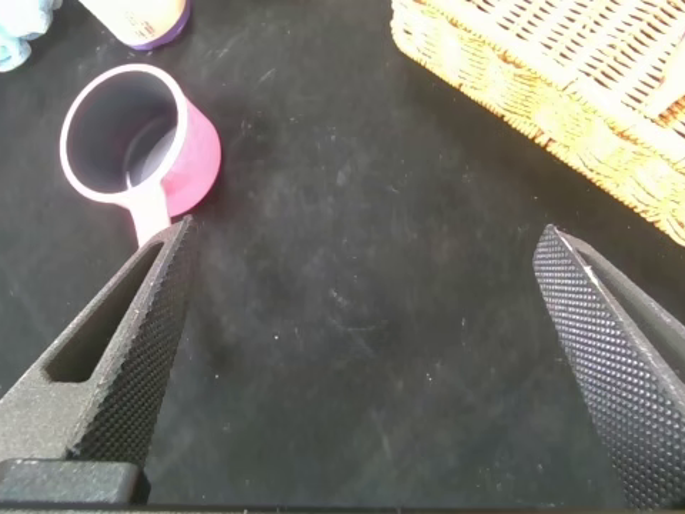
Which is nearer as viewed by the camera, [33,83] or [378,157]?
[378,157]

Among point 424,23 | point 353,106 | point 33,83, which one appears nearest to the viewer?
point 424,23

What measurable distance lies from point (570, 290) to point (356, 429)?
0.177 metres

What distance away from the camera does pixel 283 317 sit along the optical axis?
0.932 feet

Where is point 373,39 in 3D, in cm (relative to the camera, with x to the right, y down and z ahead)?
(2.0, -14.3, 30.7)

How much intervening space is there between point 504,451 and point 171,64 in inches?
13.40

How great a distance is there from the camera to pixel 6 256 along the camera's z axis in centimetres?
34.7

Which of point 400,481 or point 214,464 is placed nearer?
point 400,481

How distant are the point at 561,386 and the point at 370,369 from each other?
0.329 ft

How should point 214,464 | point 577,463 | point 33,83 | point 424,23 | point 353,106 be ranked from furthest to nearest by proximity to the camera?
point 33,83 → point 353,106 → point 214,464 → point 424,23 → point 577,463

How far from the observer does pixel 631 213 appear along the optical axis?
0.247 m

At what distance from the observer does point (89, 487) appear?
6.1cm

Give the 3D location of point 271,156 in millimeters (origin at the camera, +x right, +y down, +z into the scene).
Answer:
(-47, -67, 308)

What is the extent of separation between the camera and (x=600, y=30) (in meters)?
0.267

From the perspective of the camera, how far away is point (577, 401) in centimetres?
23.6

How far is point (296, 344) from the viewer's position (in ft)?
0.914

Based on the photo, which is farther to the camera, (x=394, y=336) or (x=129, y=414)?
(x=394, y=336)

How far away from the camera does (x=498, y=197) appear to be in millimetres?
266

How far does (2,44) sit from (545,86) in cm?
39.0

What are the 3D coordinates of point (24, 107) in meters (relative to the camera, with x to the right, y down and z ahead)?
(-0.261, -0.122, 0.372)

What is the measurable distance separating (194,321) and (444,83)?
218mm

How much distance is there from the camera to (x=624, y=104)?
0.194 meters

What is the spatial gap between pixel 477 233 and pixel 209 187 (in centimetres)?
17.7
